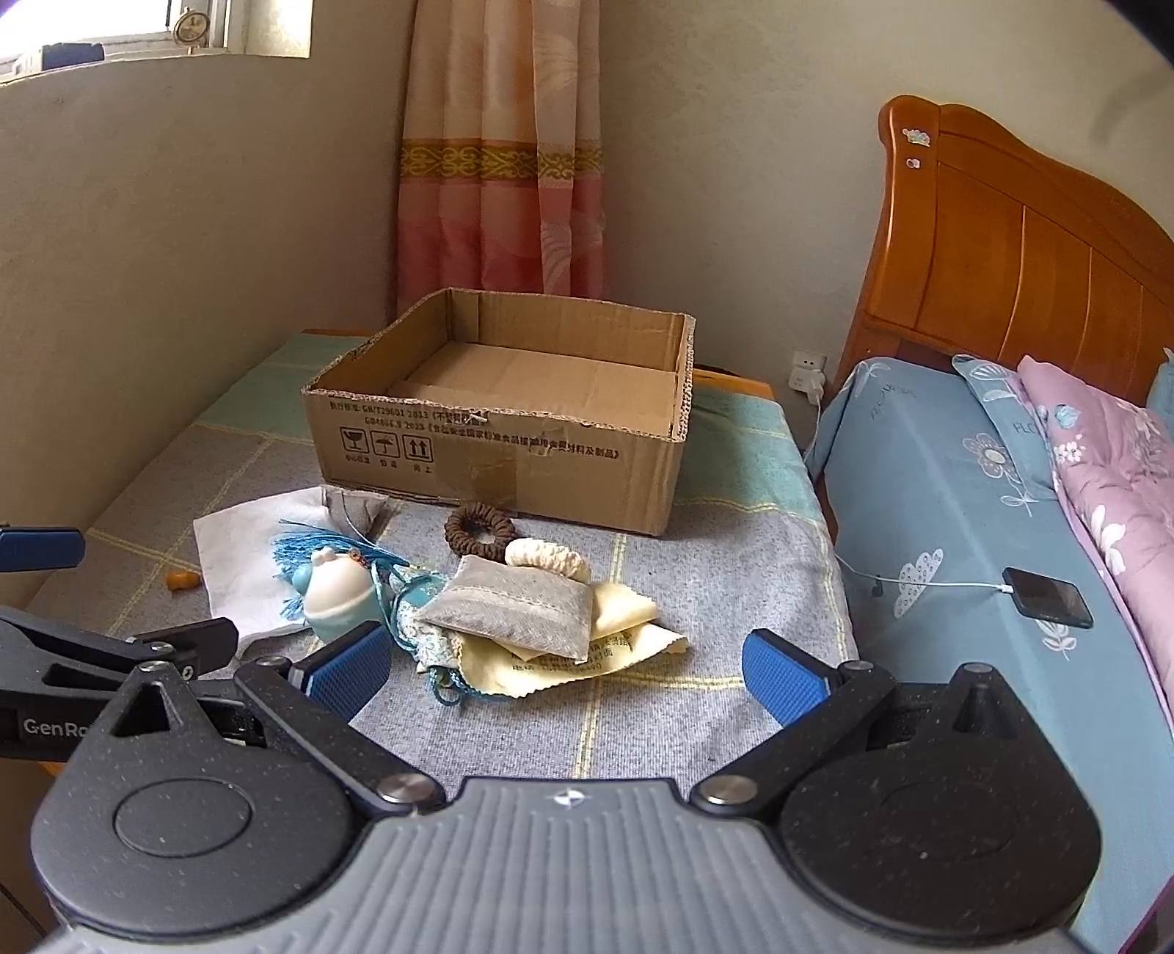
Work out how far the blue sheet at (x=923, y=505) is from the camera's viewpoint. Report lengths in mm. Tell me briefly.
In camera coordinates, the blue sheet at (x=923, y=505) has a depth of 706 millimeters.

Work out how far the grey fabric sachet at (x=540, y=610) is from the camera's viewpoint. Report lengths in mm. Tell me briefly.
In camera coordinates, the grey fabric sachet at (x=540, y=610) has a depth of 266 millimeters.

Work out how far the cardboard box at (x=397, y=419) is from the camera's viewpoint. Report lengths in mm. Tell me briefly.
In camera coordinates, the cardboard box at (x=397, y=419) has a depth of 333 millimeters.

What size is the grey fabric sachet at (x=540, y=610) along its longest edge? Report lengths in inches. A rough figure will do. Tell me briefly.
The estimate for the length of the grey fabric sachet at (x=540, y=610) is 3 inches.

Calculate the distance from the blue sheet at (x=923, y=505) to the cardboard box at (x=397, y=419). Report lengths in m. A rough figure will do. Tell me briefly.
Going straight from the blue sheet at (x=923, y=505) to the cardboard box at (x=397, y=419) covers 0.75 meters.

